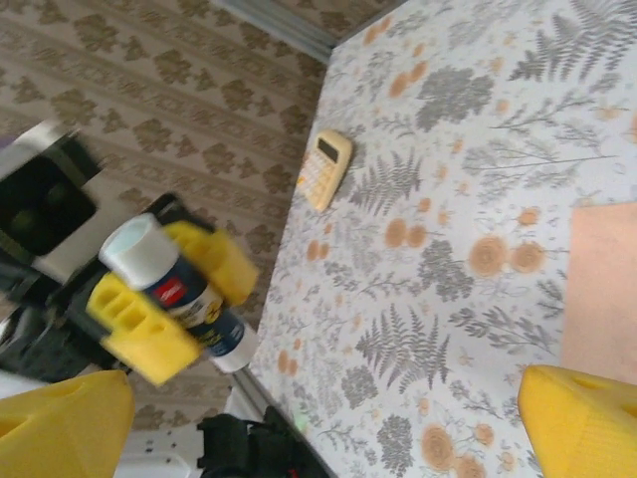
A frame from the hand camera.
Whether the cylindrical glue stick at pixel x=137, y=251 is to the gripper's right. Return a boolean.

False

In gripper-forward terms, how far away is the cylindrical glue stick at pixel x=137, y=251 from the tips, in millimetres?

66 millimetres.

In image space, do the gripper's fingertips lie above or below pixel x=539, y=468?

Above.

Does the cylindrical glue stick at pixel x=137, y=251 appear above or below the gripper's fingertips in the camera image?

Above.

